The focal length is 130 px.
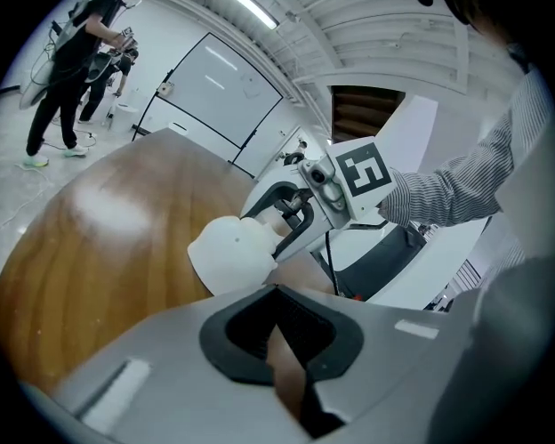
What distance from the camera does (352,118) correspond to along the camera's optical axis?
1.901 metres

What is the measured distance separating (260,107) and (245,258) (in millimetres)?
1904

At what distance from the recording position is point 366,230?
1.110m

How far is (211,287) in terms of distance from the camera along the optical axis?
0.135 metres

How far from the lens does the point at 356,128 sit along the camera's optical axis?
6.129 feet

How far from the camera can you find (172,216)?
17.7 centimetres

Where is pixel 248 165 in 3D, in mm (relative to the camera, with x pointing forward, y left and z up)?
(3413, 777, 1514)

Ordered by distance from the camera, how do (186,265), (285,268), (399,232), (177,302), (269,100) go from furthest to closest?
(269,100) → (399,232) → (285,268) → (186,265) → (177,302)

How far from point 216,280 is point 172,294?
48mm

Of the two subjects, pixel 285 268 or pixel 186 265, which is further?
pixel 285 268

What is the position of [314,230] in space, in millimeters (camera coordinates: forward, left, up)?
(176, -49, -11)

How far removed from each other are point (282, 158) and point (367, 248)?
135.75 inches

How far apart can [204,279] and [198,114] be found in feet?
5.814

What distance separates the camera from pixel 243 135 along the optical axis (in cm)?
150.7

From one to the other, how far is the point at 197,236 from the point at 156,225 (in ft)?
0.205

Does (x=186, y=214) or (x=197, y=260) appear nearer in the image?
(x=197, y=260)

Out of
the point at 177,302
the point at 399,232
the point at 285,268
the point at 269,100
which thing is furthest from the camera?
the point at 269,100

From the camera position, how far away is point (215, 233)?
135 millimetres

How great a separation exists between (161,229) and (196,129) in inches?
126.97

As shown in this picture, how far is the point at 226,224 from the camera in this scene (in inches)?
5.31

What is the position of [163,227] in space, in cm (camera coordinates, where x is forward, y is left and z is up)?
(15.1, 15.7, -0.8)

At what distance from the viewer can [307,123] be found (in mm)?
3318
